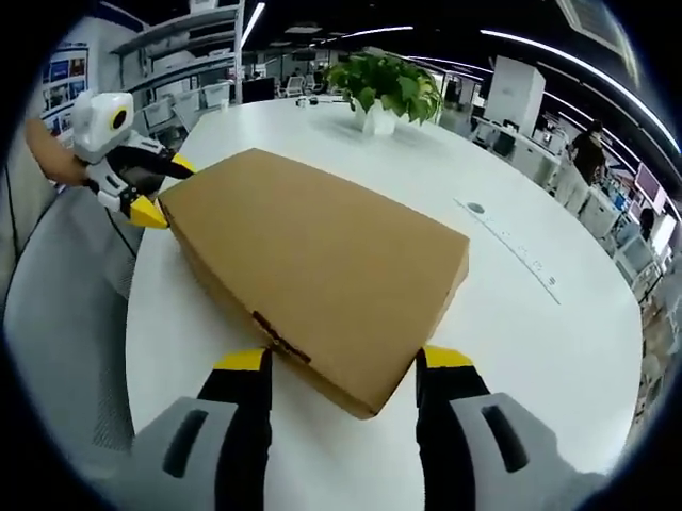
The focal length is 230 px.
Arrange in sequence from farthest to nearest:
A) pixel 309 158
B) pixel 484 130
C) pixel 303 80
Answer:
pixel 303 80
pixel 484 130
pixel 309 158

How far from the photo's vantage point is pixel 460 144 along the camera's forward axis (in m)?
0.744

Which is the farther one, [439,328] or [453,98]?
[453,98]

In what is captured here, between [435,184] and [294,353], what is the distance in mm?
446

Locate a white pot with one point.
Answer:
(379, 119)

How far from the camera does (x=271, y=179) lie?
0.690 ft

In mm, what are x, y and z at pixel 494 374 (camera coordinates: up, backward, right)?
(-127, -166, 158)

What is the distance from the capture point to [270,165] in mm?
233

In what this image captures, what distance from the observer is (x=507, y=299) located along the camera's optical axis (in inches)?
9.17

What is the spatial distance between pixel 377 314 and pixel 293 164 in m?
0.195

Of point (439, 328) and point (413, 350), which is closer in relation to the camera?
point (413, 350)

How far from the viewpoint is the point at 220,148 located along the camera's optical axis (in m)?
0.545

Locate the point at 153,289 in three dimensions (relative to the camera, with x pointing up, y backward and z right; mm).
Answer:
(-47, -207, -238)

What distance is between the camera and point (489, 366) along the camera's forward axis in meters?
0.173

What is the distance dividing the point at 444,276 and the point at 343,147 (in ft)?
1.667

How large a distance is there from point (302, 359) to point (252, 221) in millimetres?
111

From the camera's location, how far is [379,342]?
10.3 cm

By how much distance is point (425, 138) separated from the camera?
0.710 m
